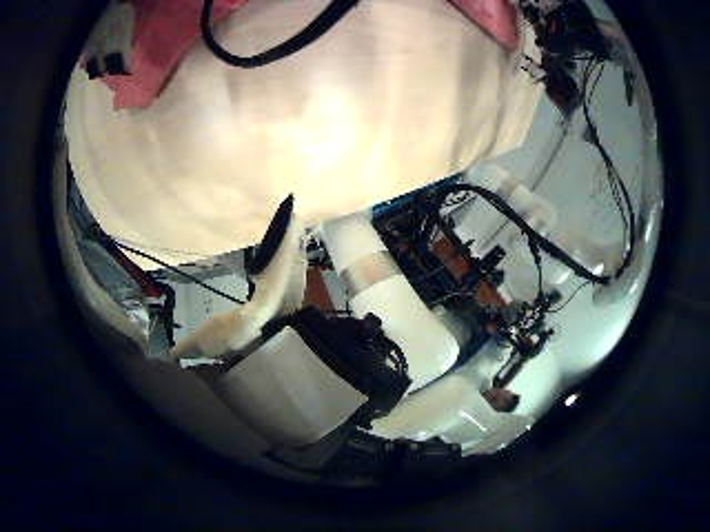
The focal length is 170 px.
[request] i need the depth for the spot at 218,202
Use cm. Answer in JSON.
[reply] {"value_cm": 15.5}
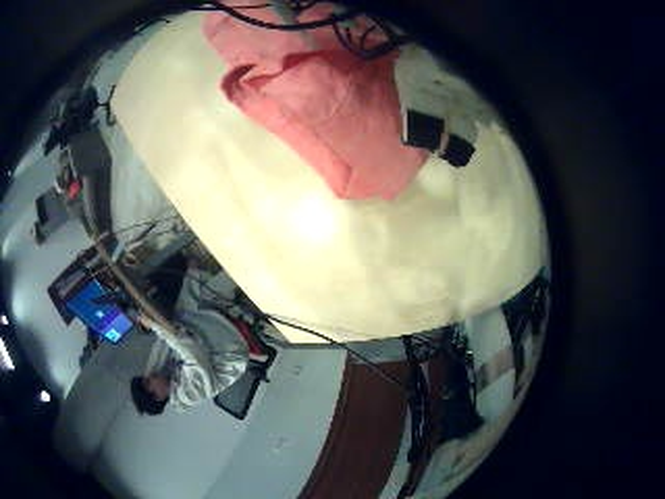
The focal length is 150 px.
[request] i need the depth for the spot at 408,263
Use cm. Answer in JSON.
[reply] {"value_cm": 13.6}
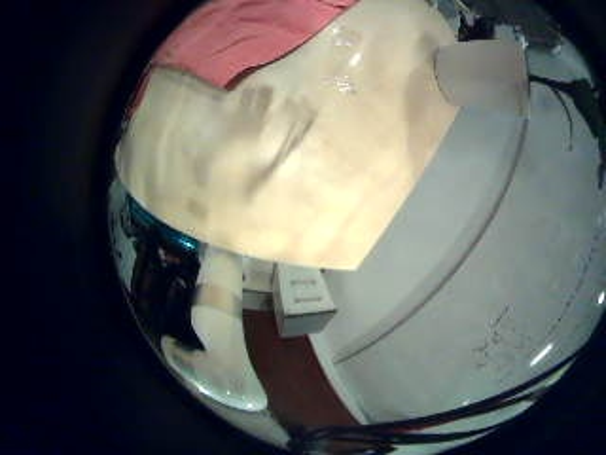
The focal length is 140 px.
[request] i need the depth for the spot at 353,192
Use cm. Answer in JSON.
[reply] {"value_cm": 28.0}
